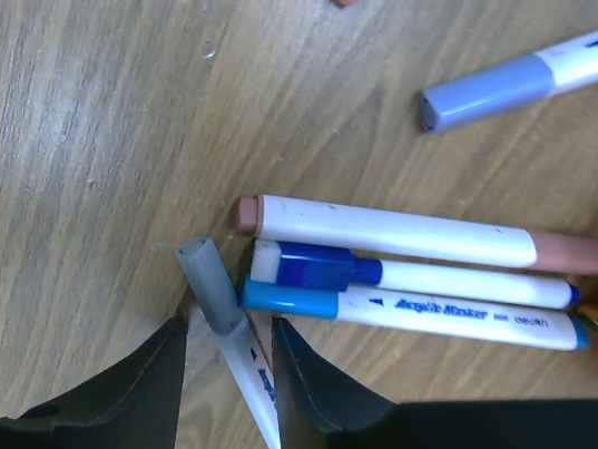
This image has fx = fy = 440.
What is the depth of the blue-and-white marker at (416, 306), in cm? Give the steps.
True size: about 1.2 cm
Opposite edges: (413, 329), (418, 294)
Size in pixels = sqrt((418 - 413)^2 + (329 - 294)^2) = 35 px
Depth = focal length * true size / size in pixels = 440 * 1.2 / 35 = 15.1 cm
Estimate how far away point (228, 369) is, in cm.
16.2
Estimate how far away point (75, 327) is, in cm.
15.1
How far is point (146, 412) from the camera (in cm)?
9.3
